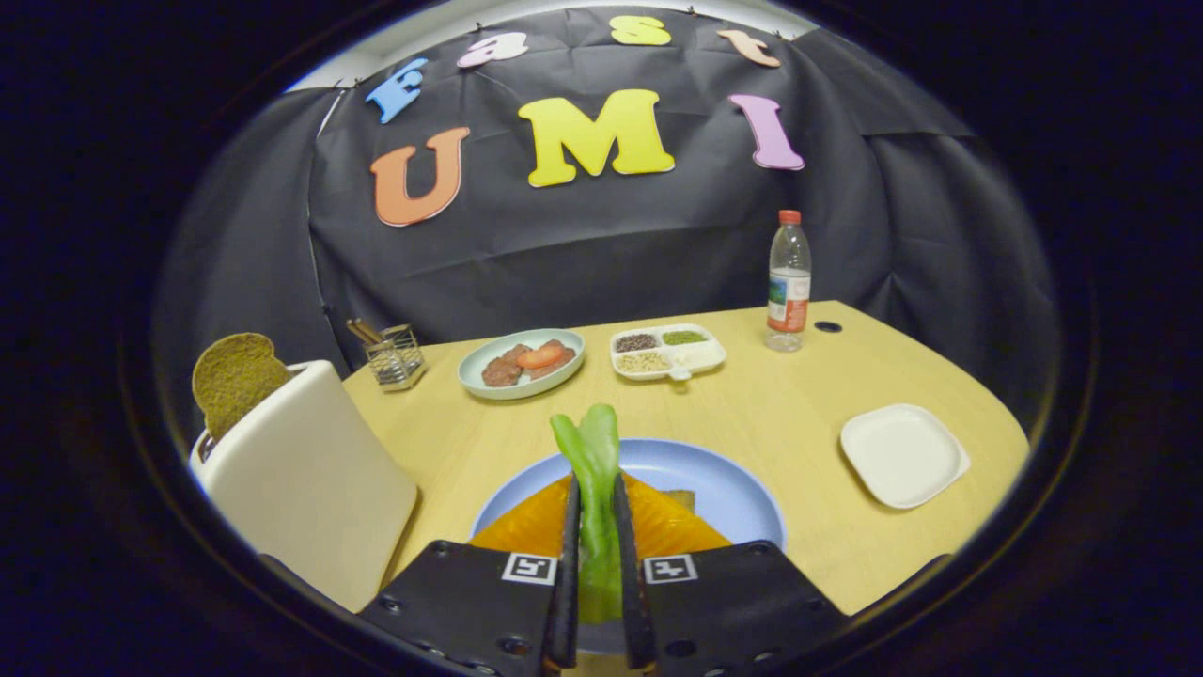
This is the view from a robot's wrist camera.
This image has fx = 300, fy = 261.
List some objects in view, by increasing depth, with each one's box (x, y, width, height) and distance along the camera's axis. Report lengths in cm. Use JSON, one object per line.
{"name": "blue plate", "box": [472, 438, 314, 112], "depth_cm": 17.6}
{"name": "clear plastic bottle", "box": [765, 210, 47, 142], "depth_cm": 35.1}
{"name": "white divided tray", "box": [610, 323, 116, 58], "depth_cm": 40.4}
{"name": "metal wire basket", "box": [365, 323, 62, 68], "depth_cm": 40.7}
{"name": "yellow letter", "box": [518, 89, 157, 98], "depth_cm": 56.7}
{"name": "orange letter", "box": [370, 127, 100, 100], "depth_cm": 57.0}

